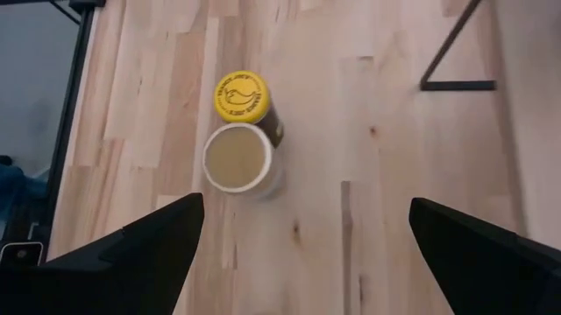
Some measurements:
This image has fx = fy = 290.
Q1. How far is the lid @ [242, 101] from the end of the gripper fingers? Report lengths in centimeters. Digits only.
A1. 15.4

